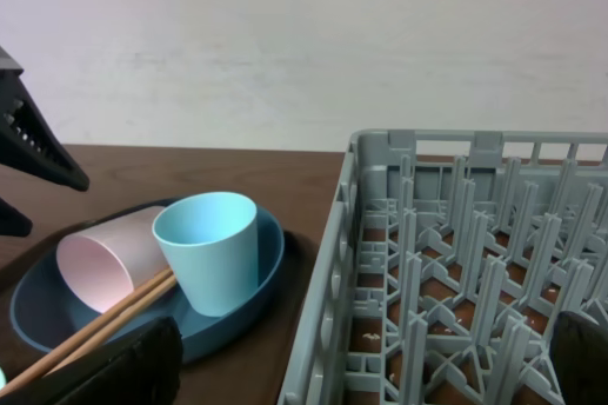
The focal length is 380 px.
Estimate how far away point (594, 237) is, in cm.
35.1
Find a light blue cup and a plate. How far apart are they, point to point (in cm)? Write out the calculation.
Light blue cup: at (205, 225), depth ≈ 31.6 cm
Plate: at (51, 313), depth ≈ 29.3 cm
Offset in the image plane ≈ 13.0 cm
Depth offset = 31.6 - 29.3 = 2.3 cm
Straight-line distance = √(offset in the image plane² + depth offset²) = √(13.0² + 2.3²) = 13.2 cm
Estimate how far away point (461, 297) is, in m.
0.321
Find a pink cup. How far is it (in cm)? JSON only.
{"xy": [111, 259], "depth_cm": 29.5}
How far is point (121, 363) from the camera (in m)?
0.077
